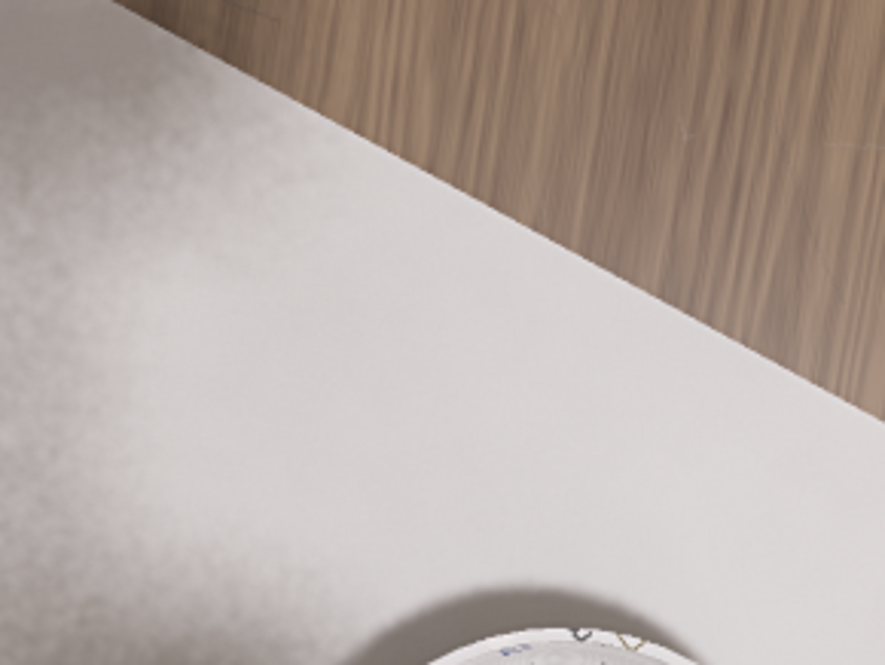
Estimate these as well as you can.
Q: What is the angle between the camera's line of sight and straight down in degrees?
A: 3
